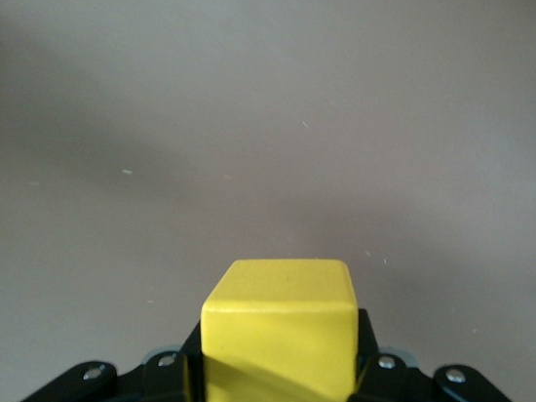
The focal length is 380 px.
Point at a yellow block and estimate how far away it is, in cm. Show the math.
Position in the image: (280, 317)
Opposite edges: (202, 341), (357, 341)
Span in pixels = 357 − 202 = 155 px
True span ≈ 5.0 cm
Depth = focal length × true span ÷ span in pixels = 380 × 5.0 ÷ 155 = 12.3 cm
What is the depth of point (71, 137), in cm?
39.4
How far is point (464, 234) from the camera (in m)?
0.402
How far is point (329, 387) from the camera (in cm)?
12.3
